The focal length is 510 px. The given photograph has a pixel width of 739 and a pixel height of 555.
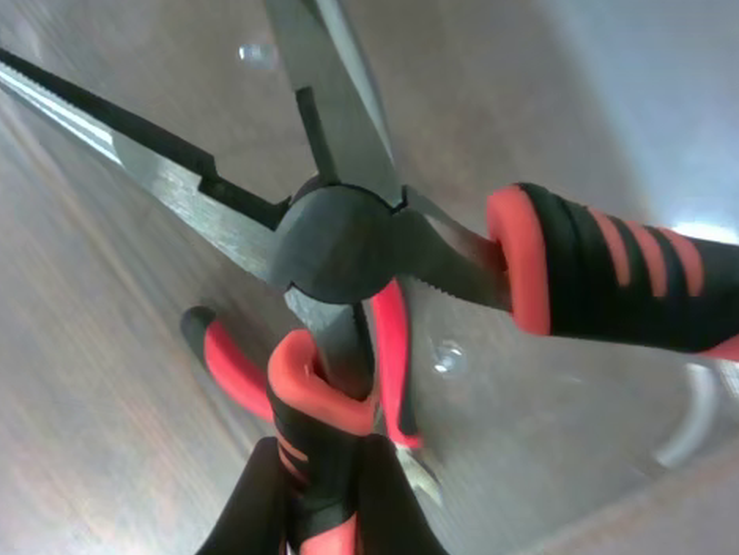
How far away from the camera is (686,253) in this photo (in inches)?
2.73

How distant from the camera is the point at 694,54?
0.174m

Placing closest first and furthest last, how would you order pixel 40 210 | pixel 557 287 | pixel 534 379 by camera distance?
pixel 557 287 → pixel 40 210 → pixel 534 379

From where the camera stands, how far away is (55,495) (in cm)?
18.5

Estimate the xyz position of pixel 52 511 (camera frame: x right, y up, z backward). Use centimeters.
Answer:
(-12.4, -9.2, -18.6)

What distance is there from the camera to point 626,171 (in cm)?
17.8

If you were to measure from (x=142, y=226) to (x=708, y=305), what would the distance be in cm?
15.7

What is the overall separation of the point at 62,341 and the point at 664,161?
0.216 meters

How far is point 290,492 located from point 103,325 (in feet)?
0.426

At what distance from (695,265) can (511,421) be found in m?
0.136

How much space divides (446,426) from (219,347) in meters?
0.087

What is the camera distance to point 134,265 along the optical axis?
170 millimetres

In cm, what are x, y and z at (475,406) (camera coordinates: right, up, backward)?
(3.7, -4.7, -19.1)

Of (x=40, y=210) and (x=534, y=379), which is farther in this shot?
(x=534, y=379)

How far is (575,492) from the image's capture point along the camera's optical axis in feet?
0.659

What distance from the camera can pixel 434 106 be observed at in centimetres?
16.9

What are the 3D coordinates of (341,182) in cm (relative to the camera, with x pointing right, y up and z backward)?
(-0.4, 1.3, -7.0)

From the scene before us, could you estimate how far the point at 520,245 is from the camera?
67mm

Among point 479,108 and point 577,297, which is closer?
point 577,297

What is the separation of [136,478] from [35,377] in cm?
5.3

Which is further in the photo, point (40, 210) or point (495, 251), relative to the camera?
point (40, 210)

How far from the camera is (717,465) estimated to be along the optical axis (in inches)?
8.01

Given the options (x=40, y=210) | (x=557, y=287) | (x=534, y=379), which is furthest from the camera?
(x=534, y=379)
